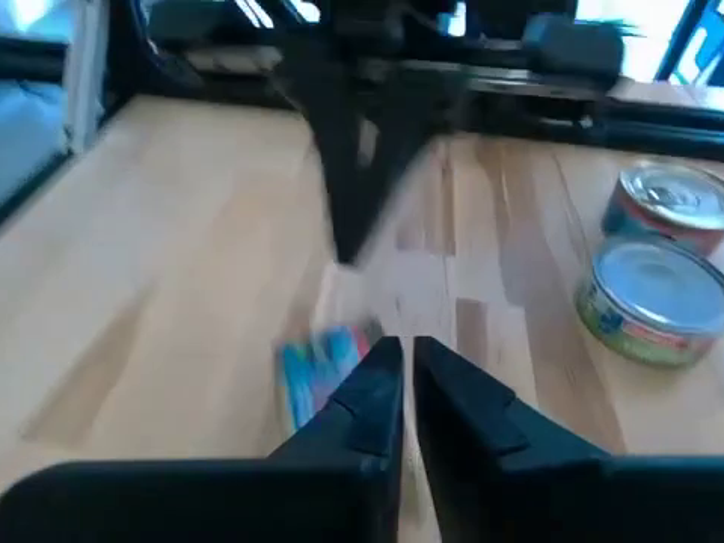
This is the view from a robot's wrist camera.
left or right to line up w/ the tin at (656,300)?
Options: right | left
right
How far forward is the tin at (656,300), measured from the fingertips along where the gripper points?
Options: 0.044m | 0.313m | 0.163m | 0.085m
0.163m
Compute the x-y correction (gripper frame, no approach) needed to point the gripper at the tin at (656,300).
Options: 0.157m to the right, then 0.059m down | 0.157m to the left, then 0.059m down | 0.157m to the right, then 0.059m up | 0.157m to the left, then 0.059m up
0.157m to the right, then 0.059m down
